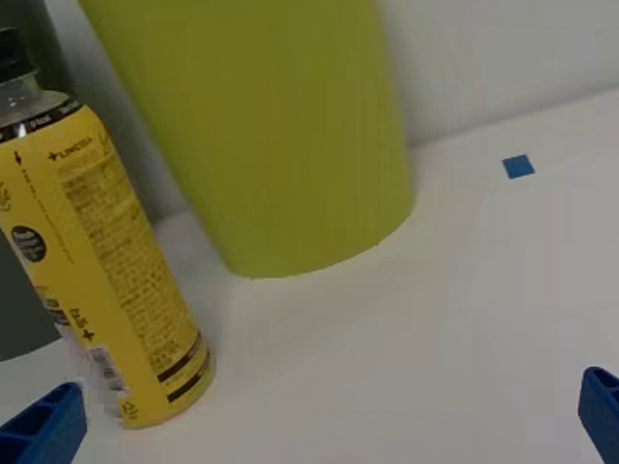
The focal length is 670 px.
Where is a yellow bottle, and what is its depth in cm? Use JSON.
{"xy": [53, 178], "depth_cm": 29.5}
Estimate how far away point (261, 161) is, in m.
0.411
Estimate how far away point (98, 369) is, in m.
0.333
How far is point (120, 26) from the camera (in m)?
0.384
